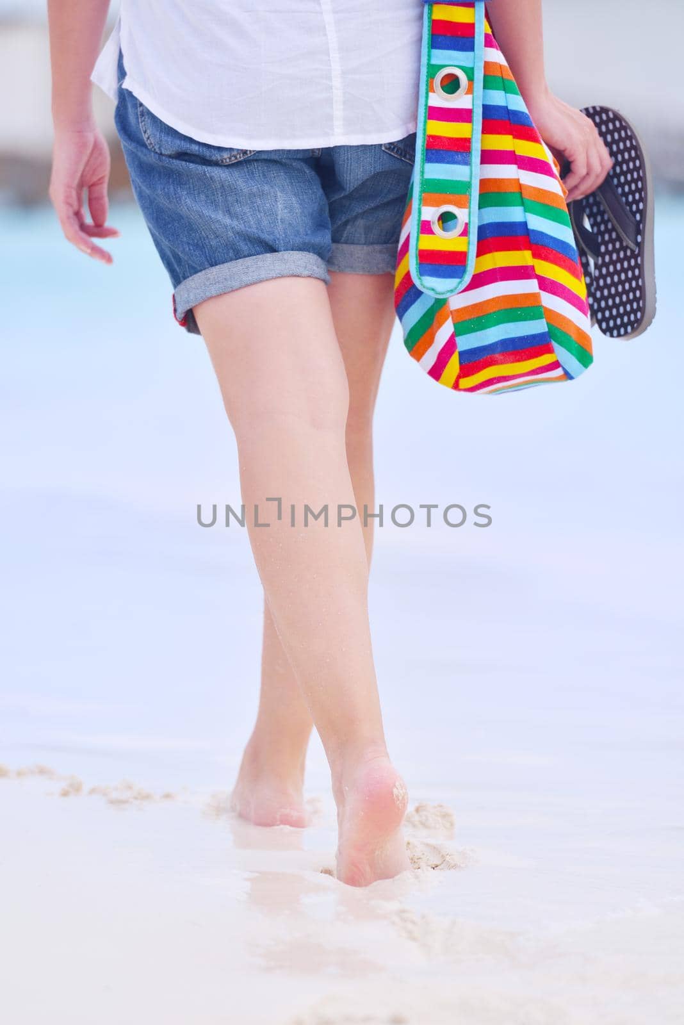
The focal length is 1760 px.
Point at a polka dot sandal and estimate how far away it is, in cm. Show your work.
Position in the image: (617, 234)
Edges: (615, 111), (622, 336)
Apparent span = √((622 - 615)² + (336 - 111)²) = 225 px
Actual span ≈ 28.6 cm
Distance = focal length × actual span / apparent span = 1760 × 28.6 / 225 = 223.7 cm
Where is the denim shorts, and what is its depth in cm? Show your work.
Position in the image: (261, 206)
Edges: (136, 196), (400, 220)
Apparent span = √((400 - 136)² + (220 - 196)²) = 265 px
Actual span ≈ 28.9 cm
Distance = focal length × actual span / apparent span = 1760 × 28.9 / 265 = 191.9 cm
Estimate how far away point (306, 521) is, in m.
1.815
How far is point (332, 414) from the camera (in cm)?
187.2
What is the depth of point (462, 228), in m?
1.917
